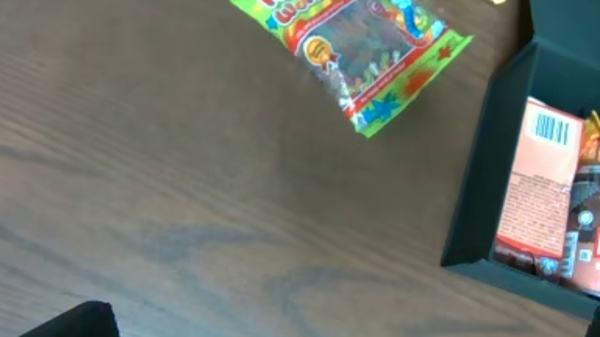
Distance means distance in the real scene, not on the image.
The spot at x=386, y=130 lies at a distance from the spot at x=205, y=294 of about 19.6 cm.
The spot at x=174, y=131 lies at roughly 41.4 cm from the camera.
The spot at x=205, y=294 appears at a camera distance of 38.7 cm.
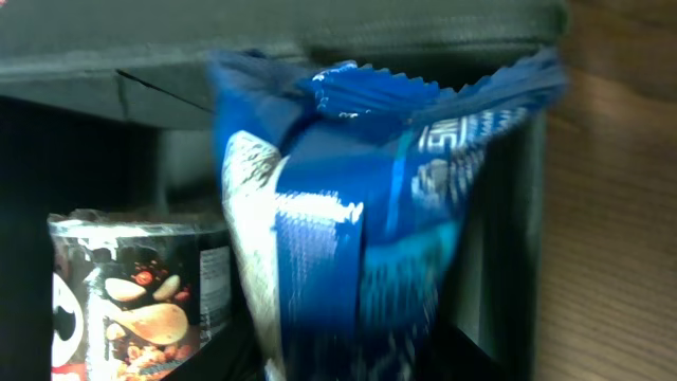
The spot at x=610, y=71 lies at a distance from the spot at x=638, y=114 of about 2.0 cm.
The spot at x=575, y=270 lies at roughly 13.7 cm from the camera.
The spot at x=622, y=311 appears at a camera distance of 13.2 cm.
